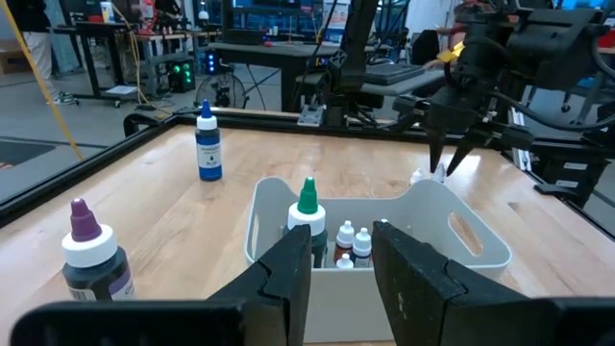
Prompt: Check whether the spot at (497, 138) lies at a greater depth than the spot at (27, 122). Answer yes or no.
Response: No

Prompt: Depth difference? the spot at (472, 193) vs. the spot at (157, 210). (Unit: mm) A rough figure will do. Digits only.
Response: 89

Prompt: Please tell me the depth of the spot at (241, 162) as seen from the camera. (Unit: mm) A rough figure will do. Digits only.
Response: 529

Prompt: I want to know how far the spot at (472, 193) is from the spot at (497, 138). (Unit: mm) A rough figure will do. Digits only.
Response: 121

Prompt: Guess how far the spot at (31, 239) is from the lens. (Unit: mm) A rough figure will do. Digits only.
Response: 322

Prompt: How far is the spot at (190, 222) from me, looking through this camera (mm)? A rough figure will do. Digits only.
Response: 366

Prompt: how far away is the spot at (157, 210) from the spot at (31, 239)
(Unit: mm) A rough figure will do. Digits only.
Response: 122

